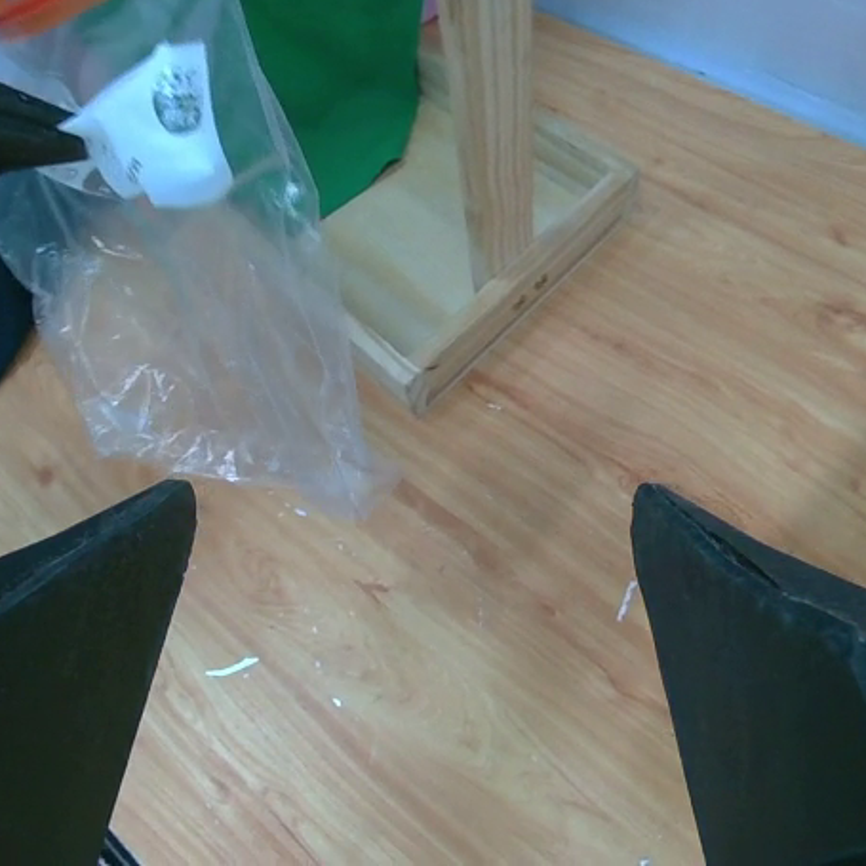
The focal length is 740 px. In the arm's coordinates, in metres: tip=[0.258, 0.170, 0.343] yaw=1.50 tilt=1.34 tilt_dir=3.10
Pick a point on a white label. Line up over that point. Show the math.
White label: pixel (149, 128)
Spot straight below the gripper: (483, 688)
Error right in the picture ≈ -0.092 m
Error up in the picture ≈ 0.138 m
Picture right, in the arm's axes = (cos(yaw), sin(yaw)) = (cos(1.50), sin(1.50)) = (0.071, 0.997)
Picture up, in the arm's axes = (-sin(yaw), cos(yaw)) = (-0.997, 0.071)
Move = error right × picture right + error up × picture up = -0.092 × (0.071, 0.997) + 0.138 × (-0.997, 0.071) = (-0.144, -0.082) m
New position = tip + move = (0.258, 0.170) + (-0.144, -0.082) = (0.114, 0.088) m
Distance to move = √((-0.144)² + (-0.082)²) = 0.166 m
Lined up already (within 0.02 m)? 0.166 ≥ 0.02, so no
